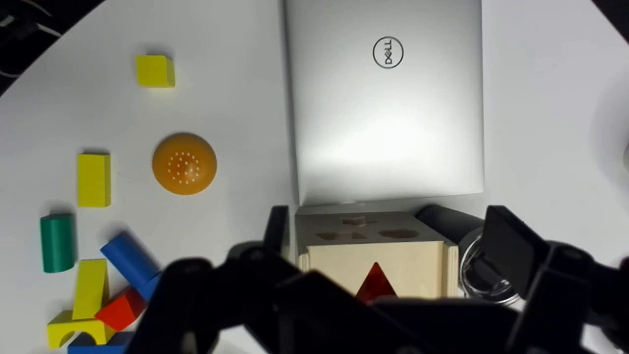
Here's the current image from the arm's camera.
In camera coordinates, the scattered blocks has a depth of 15.6 in.
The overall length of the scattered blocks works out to 2.3 in.
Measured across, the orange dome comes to 2.8 in.
